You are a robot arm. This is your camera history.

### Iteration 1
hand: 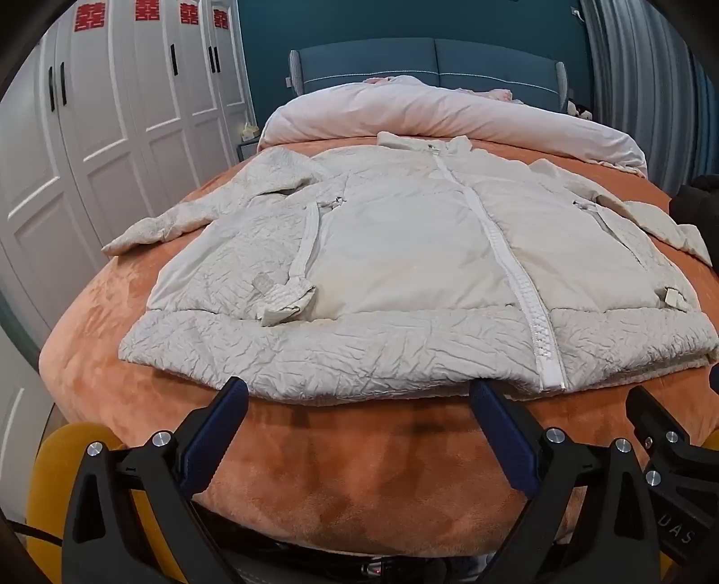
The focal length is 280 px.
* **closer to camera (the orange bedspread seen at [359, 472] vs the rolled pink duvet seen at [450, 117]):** the orange bedspread
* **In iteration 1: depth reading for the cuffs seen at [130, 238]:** 0.309 metres
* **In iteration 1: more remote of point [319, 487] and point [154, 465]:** point [319, 487]

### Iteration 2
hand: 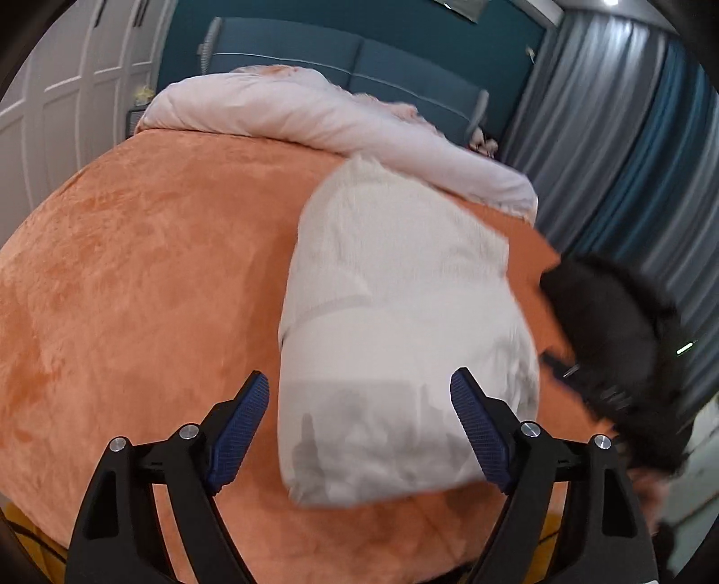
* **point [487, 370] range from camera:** 0.204 metres
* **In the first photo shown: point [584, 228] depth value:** 0.188 metres
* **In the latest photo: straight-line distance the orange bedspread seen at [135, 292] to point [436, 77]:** 1.894 metres
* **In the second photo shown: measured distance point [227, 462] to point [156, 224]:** 0.427 metres
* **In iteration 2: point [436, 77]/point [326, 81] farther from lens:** point [436, 77]
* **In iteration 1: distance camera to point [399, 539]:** 0.090 metres
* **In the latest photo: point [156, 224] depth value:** 0.339 metres
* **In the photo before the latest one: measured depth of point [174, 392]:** 0.157 metres
